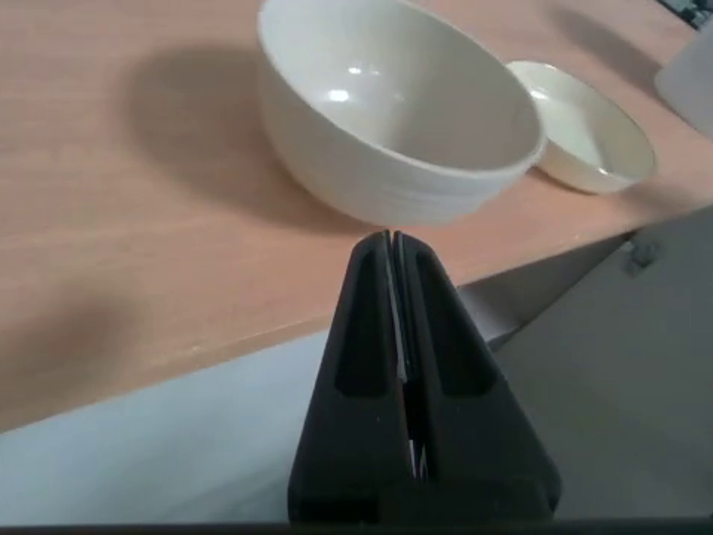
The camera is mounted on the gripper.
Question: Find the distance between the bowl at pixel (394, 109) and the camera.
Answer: 301 mm

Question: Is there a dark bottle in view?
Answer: no

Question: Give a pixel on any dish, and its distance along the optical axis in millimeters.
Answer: (581, 125), 425 mm

